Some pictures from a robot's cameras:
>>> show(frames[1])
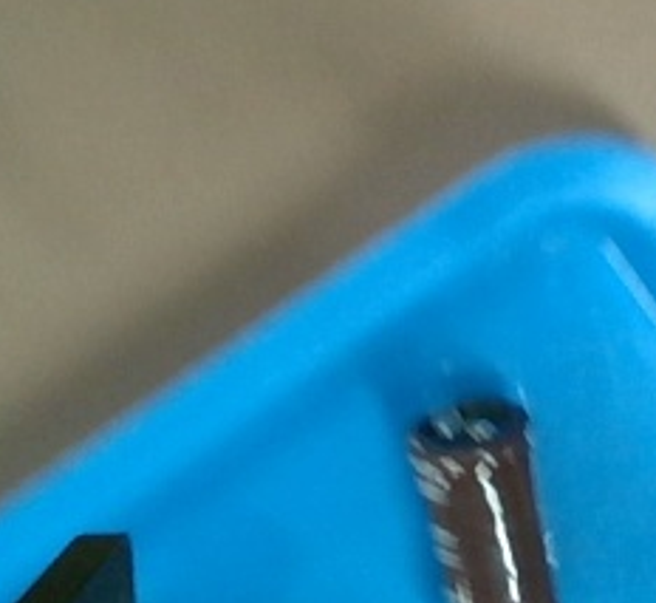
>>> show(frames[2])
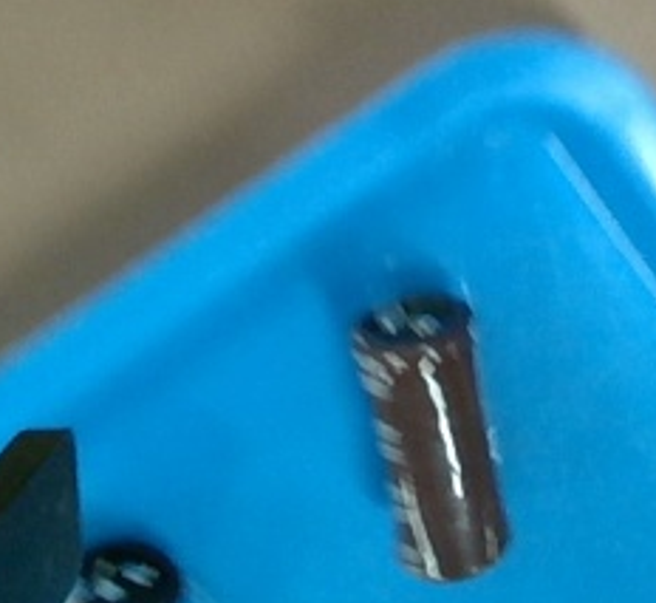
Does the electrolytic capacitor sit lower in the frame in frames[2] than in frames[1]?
no

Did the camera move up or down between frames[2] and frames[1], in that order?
up

